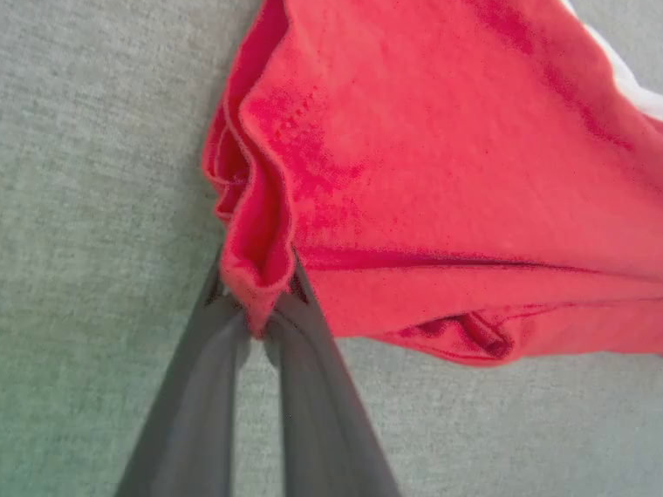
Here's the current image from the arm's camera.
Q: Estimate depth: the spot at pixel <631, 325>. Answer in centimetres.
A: 22.0 cm
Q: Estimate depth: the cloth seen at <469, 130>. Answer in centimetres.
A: 15.0 cm
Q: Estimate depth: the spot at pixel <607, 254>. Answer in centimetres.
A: 18.6 cm
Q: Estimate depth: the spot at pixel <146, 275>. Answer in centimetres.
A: 9.5 cm
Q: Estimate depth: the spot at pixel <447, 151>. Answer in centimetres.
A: 14.4 cm
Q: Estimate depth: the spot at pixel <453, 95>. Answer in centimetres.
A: 14.6 cm
